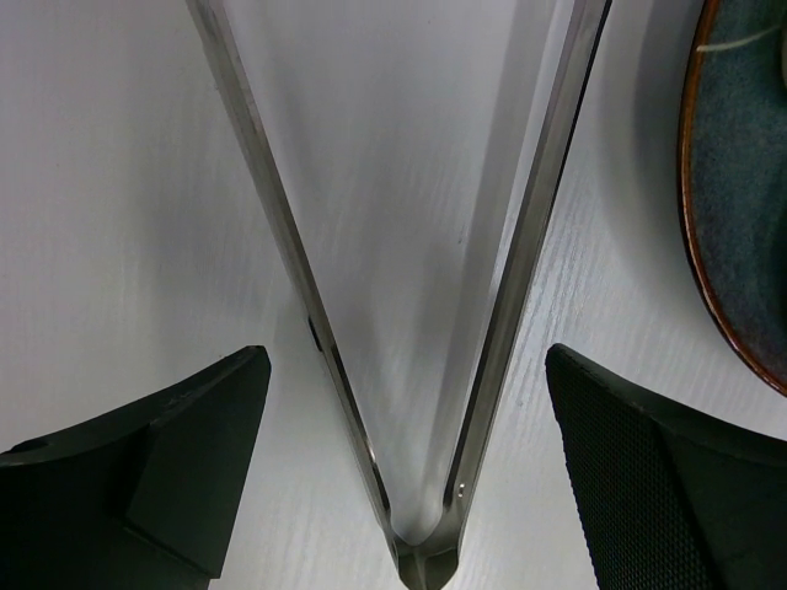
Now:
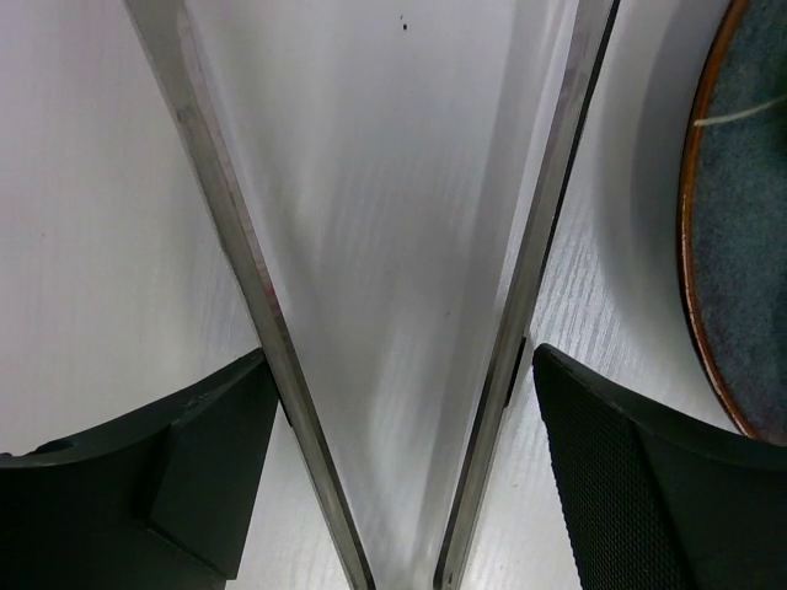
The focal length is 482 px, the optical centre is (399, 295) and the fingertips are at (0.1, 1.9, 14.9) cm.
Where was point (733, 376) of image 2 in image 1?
[721, 289]
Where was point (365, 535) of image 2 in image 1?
[381, 459]
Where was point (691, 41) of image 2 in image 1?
out of view
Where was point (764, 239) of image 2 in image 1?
[749, 164]
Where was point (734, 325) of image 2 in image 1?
[723, 243]
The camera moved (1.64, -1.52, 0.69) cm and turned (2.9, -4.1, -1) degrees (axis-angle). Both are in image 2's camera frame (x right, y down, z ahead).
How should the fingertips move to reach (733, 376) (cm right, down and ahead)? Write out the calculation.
Same point in image 1: (721, 289)
Lens distortion: small
With the camera's turn undone = (721, 289) rotated by (-2.9, 4.1, 1) degrees = (774, 320)
Disparity in y = 320 - 376 = -56 px
Pixels from centre = 320 - 295 = 25 px
Depth = (focal length · move down - pixels from centre · move ahead) / disparity = (482 · (-1.52) - 25 · 0.69) / (-56) = (-732.64 - 17.25) / (-56) = -749.89 / (-56) = 13.4 cm
Right of the camera = (x - centre x) · depth / focal length = (733 - 399) · 13.4 / 482 = 9.3 cm
Down from the camera = (y - centre y) · depth / focal length = (376 - 295) · 13.4 / 482 = 2.3 cm
From the fingertips = (right, down, depth) - fingertips = (9.3, 2.3, 13.4) - (0.1, 1.9, 14.9) = (9.2, 0.4, -1.5) cm
If I closed now, would that point be between the fingertips? no
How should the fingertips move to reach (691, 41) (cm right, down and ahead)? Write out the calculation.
Same point in image 1: out of view, so can't triangulate
Depth ≈ 13.3 cm
Right of the camera ≈ 8.2 cm
Down from the camera ≈ -7.1 cm
From the fingertips = (right, down, depth) - fingertips = (8.2, -7.1, 13.3) - (0.1, 1.9, 14.9) = (8.1, -9.0, -1.6) cm
If I closed now, would that point be between the fingertips? no
